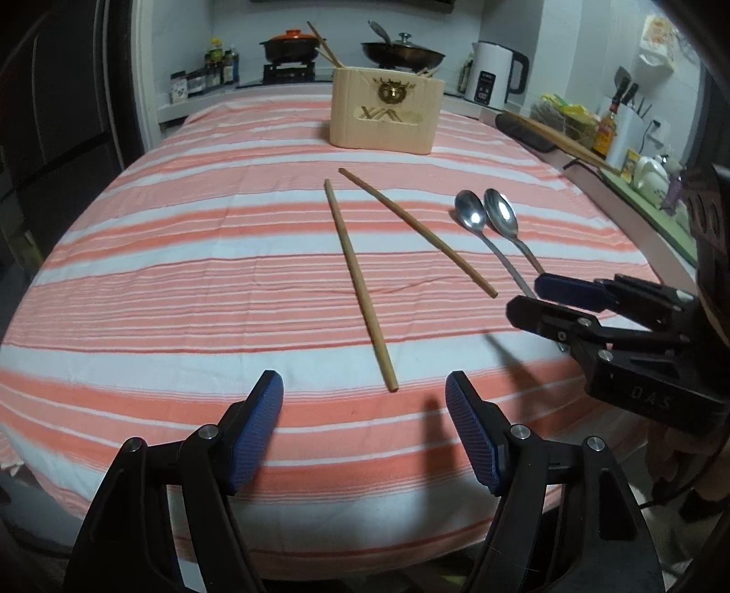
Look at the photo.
Operator: What's the spatial distance between the point at (339, 315) and the point at (427, 174)? (in cm) Tell me briefly.
Robot: 23.4cm
Operator: Work out how far the point at (432, 257) is from the point at (226, 457). (in cm) Tell me briefly.
Robot: 17.8cm or so.
Operator: Can you tell how far the point at (432, 257) is from the camera? (in cm) Tell me briefly.
Robot: Estimated at 19.8cm.
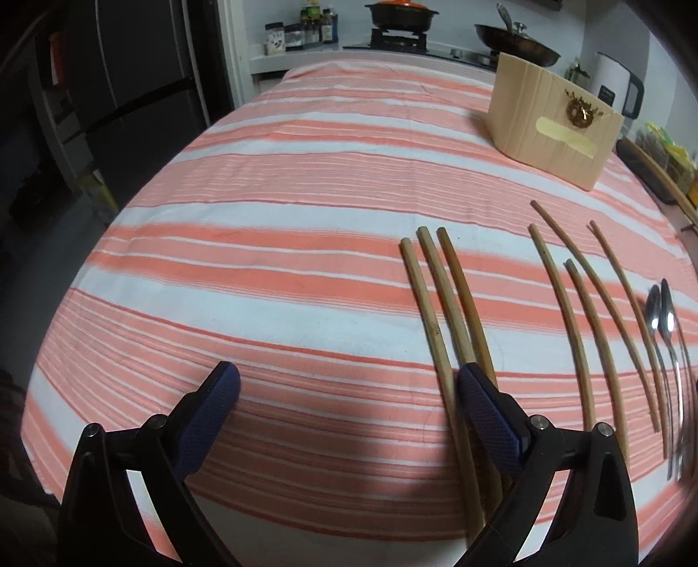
Operator: What's the spatial distance between the point at (239, 285) and the point at (141, 181)? (in cm) Tell me briefly.
Robot: 122.6cm
Operator: Work out how far the point at (497, 401) is from the point at (507, 454). (in cm) Tell me briefly.
Robot: 2.0cm or so.
Operator: Can you tell how far the point at (507, 454) is from the camera? (in cm) Tell me briefly.
Robot: Estimated at 6.0cm.
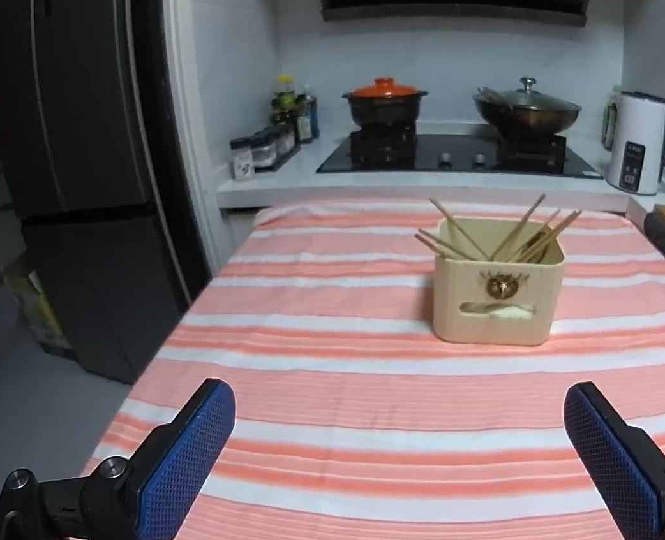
Operator: What's the spatial distance between the point at (458, 5) and the point at (491, 356)? (in cm) Tell me briefly.
Robot: 110.6cm
Operator: Work out how far the point at (648, 57) is from the point at (445, 366). (in cm) Tell me briefly.
Robot: 111.5cm or so.
Operator: Can you tell how far the point at (648, 57) is from the camera? (in cm) Tell me briefly.
Robot: Estimated at 74.2cm.
